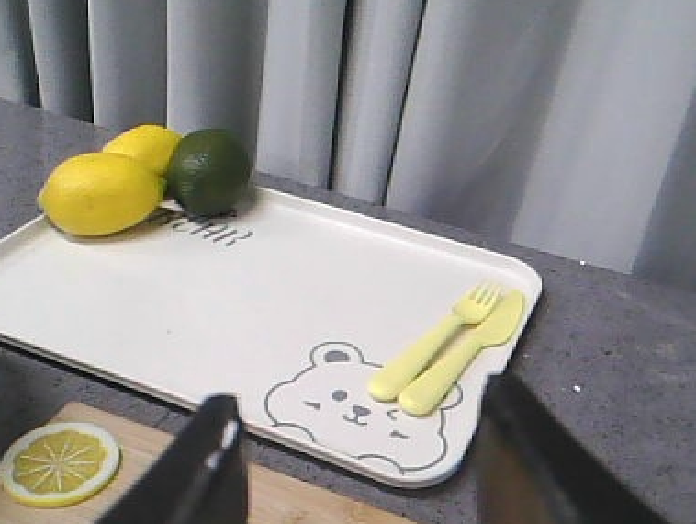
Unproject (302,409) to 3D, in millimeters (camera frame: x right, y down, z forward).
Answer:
(-28, 88, 553)

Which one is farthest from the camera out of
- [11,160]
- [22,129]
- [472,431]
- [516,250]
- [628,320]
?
[22,129]

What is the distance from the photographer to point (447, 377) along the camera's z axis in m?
0.583

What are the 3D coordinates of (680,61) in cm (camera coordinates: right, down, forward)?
(24.3, -14.7, 65.6)

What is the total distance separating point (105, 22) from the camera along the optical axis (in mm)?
849

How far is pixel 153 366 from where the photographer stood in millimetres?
576

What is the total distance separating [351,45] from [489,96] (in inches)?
4.86

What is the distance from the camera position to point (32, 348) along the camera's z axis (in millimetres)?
575

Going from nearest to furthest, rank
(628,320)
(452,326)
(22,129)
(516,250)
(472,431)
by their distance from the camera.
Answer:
(472,431) → (452,326) → (628,320) → (516,250) → (22,129)

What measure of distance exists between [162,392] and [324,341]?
4.69 inches

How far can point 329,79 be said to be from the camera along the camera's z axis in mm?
764

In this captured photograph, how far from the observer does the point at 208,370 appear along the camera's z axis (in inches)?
22.74

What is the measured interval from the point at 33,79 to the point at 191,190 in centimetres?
32.9

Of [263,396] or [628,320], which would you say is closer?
[263,396]

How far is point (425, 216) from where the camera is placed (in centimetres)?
80.5

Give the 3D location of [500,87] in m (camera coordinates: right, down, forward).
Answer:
(0.127, -0.145, 0.745)

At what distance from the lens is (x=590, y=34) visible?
71.3cm

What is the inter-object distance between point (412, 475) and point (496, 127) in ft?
1.182

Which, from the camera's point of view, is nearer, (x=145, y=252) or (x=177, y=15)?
(x=145, y=252)

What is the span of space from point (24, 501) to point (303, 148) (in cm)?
42.3

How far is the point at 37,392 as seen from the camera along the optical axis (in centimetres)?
55.0

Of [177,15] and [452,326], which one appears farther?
[177,15]

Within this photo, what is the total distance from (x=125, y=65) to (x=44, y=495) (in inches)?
20.59
